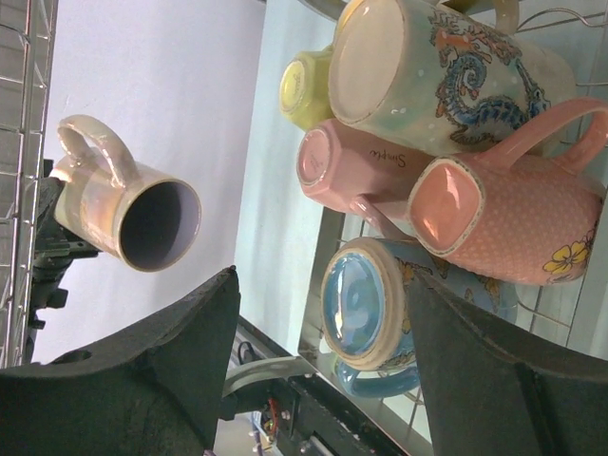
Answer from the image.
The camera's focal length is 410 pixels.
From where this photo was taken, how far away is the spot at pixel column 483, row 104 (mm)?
224 mm
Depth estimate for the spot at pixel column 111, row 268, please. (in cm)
85.5 cm
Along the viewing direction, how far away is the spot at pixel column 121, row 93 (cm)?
82.7 cm
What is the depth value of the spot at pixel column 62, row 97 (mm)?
781 mm
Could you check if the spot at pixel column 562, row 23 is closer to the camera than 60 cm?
yes
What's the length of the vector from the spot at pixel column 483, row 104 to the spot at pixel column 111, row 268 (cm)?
81.4 cm
